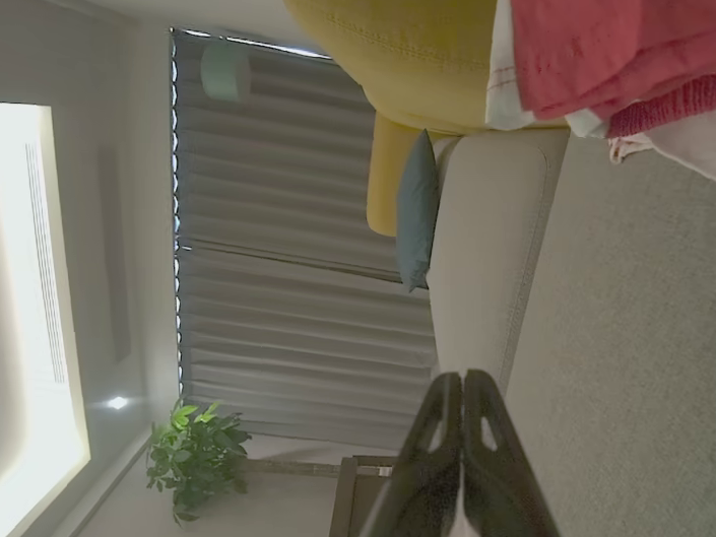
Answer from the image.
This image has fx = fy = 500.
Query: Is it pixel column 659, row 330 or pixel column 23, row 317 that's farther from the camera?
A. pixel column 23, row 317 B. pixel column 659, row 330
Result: A
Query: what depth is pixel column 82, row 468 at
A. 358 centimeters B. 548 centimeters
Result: A
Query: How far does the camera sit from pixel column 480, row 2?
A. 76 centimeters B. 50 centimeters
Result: B
